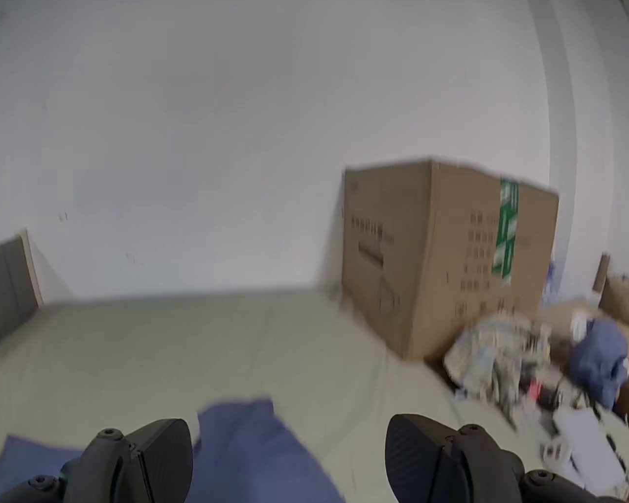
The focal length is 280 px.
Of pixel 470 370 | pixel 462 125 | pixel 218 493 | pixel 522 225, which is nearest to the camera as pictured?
pixel 218 493

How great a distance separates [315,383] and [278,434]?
174mm

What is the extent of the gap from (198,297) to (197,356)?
44.6 centimetres

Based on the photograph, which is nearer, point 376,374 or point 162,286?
point 376,374

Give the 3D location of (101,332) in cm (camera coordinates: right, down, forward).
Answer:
(-69.7, 24.2, 70.4)

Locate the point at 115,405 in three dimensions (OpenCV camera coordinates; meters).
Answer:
(-0.420, 0.312, 0.419)

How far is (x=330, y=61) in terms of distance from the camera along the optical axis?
0.982 meters

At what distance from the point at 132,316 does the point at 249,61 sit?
41.98 inches

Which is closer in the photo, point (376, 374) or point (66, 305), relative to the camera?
point (376, 374)

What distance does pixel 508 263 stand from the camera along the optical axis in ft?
2.144

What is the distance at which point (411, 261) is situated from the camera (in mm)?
654

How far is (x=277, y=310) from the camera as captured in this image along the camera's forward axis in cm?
94.0

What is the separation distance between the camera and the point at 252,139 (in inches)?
39.71

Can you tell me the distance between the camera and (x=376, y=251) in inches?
33.86

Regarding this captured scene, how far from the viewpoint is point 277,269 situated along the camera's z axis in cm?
114.3

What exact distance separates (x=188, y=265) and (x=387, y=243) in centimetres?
77.8

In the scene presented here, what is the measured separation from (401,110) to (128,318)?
134.8cm

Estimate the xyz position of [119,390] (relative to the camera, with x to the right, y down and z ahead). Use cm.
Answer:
(-44.0, 30.1, 46.8)

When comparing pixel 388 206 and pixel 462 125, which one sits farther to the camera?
pixel 462 125

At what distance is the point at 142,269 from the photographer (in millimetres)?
1019

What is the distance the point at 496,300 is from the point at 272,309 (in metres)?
0.722

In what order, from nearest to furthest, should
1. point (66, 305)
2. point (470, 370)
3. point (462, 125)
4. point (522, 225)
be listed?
1. point (470, 370)
2. point (522, 225)
3. point (66, 305)
4. point (462, 125)

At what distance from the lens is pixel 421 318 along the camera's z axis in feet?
2.089
